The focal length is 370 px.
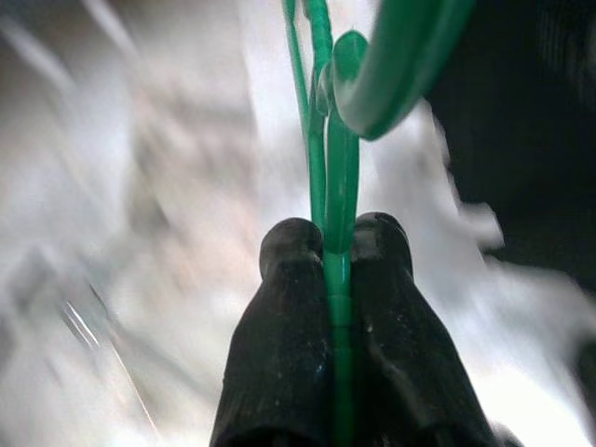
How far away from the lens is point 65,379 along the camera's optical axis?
76.7cm

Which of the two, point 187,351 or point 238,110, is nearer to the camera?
point 187,351

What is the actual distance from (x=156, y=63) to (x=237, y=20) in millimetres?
218

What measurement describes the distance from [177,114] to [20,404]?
0.706 metres

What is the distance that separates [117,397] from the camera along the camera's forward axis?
729 millimetres

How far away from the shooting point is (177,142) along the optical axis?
83.2 cm

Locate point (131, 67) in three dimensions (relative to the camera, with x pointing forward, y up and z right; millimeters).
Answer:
(895, 380, -398)

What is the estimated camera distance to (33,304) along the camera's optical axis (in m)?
0.811

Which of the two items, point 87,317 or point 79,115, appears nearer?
point 87,317

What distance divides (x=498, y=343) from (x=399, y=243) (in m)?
0.653

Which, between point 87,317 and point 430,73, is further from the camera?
point 87,317

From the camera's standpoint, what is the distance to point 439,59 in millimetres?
69

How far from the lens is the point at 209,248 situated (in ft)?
2.507

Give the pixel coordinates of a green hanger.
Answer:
[328, 167]

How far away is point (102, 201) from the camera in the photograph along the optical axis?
831 millimetres

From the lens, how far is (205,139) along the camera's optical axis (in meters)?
0.822

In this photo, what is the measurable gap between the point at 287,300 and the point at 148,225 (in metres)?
0.801

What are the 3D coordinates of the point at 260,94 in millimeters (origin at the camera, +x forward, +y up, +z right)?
(824, 288, -81)
